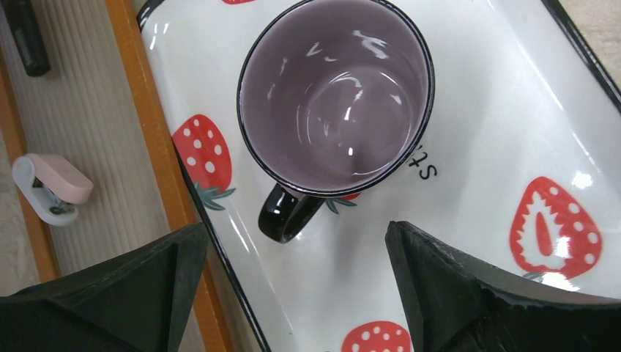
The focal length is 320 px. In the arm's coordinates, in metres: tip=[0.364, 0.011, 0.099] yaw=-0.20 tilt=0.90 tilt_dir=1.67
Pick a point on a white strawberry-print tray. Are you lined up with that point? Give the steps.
White strawberry-print tray: at (505, 185)
Going straight down, the gripper lands at: (343, 215)
Offset right in the picture ~ 0.102 m
Offset up in the picture ~ 0.022 m
Picture right, in the arm's axes = (cos(yaw), sin(yaw)) = (cos(-0.20), sin(-0.20)) = (0.980, -0.199)
Picture up, in the arm's axes = (-sin(yaw), cos(yaw)) = (0.199, 0.980)
Move = offset right * picture right + offset up * picture up = 0.102 * (0.980, -0.199) + 0.022 * (0.199, 0.980) = (0.104, 0.001) m
New position = tip + move = (0.364, 0.011) + (0.104, 0.001) = (0.468, 0.012) m
Distance to move = sqrt(0.104**2 + 0.001**2) = 0.104 m
Lined up (within 0.02 m)? 0.104 >= 0.02, so no
